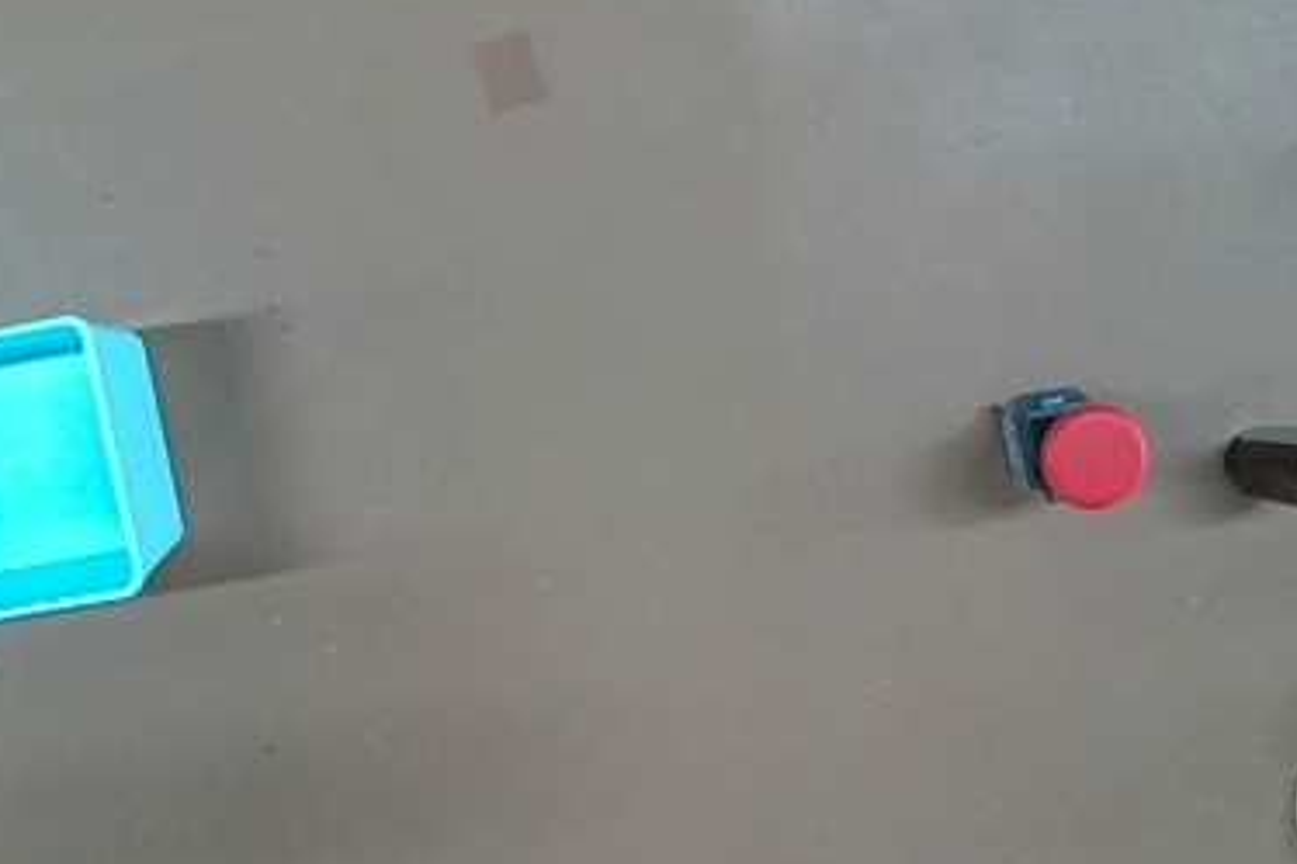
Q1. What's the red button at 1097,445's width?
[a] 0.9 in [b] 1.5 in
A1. b

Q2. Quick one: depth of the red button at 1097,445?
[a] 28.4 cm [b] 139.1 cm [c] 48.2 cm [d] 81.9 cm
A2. c

